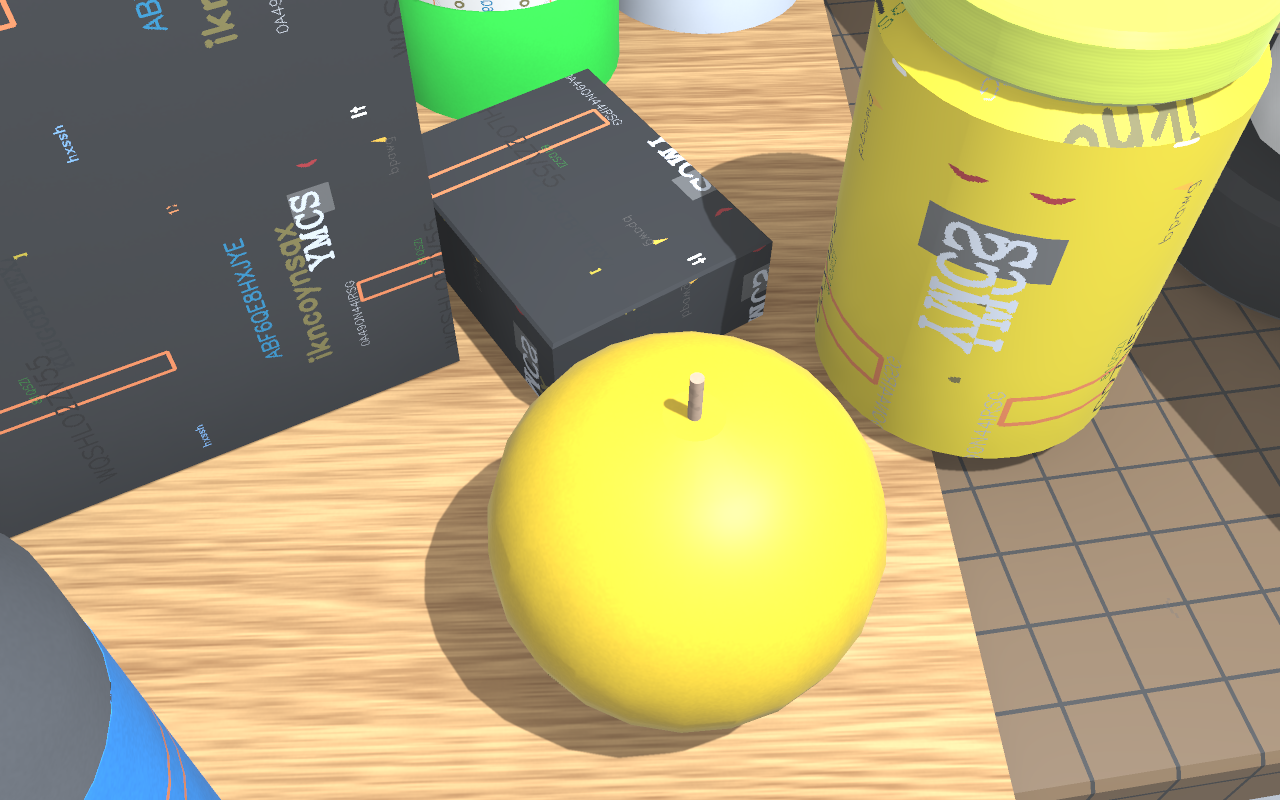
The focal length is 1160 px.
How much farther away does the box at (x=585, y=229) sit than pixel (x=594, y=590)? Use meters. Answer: Just about 0.098 m.
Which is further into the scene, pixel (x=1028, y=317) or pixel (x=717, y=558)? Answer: That would be pixel (x=1028, y=317).
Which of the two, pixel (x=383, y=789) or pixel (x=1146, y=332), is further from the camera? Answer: pixel (x=1146, y=332)
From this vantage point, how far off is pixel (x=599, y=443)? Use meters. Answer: 0.201 m or so.
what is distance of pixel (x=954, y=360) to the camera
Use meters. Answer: It's 0.255 m away.
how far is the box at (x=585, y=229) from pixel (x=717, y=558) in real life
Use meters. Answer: The distance is about 0.126 m.
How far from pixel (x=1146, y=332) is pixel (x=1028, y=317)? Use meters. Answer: Roughly 0.096 m.
